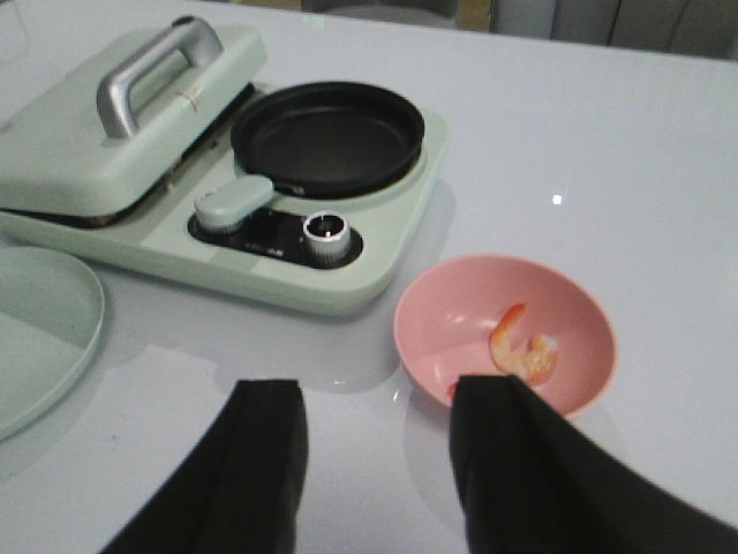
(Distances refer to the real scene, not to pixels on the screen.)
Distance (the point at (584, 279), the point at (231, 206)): 11.0 inches
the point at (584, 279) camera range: 18.0 inches
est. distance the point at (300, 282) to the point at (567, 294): 7.1 inches
